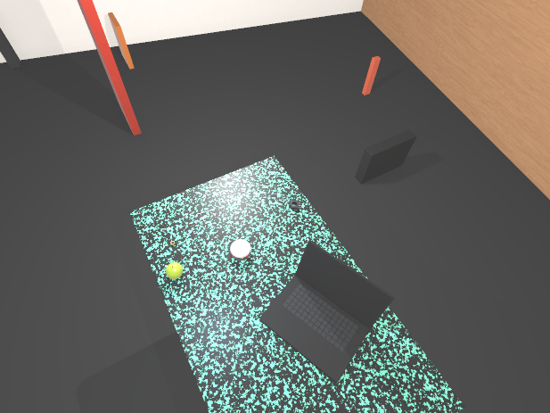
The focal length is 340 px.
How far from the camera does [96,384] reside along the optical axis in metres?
1.71

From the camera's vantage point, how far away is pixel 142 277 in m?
2.04

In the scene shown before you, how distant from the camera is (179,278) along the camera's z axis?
1.33 metres

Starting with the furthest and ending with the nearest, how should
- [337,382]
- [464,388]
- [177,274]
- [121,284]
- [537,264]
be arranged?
[537,264] → [121,284] → [464,388] → [177,274] → [337,382]

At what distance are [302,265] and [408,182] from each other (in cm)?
160.3

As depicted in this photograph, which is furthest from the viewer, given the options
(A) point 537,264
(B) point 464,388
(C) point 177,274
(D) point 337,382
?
(A) point 537,264

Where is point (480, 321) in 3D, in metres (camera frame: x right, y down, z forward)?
(1.183, 0.664, 1.972)

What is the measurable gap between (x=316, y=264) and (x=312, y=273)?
0.05 m

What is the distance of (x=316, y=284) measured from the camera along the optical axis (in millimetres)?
1294

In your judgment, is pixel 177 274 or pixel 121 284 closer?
pixel 177 274

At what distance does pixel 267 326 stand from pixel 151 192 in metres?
1.55

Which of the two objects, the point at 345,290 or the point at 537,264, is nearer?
the point at 345,290

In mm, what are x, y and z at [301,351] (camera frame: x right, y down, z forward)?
(93, 502, 1185)

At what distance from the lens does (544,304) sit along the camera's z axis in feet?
6.71

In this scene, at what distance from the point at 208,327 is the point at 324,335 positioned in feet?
1.38

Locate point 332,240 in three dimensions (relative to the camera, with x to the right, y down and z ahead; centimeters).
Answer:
(24.4, 14.6, 145.9)

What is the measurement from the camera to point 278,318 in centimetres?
124.6

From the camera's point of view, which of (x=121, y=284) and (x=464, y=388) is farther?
(x=121, y=284)

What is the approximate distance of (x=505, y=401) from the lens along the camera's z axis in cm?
173.8

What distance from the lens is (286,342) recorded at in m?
1.20

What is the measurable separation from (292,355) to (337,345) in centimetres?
16.0

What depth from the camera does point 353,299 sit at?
121.4cm

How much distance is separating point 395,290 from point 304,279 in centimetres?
98.1
